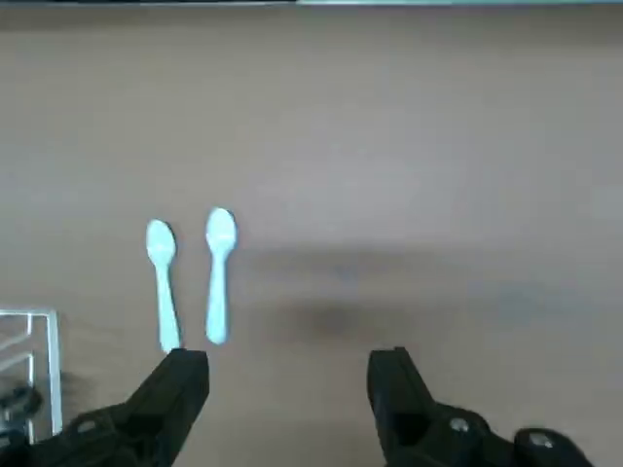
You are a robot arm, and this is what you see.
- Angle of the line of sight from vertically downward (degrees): 5
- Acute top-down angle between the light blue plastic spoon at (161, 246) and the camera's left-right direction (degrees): 90
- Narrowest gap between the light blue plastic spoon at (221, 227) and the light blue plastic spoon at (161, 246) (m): 0.03
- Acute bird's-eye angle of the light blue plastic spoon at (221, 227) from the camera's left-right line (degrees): 90
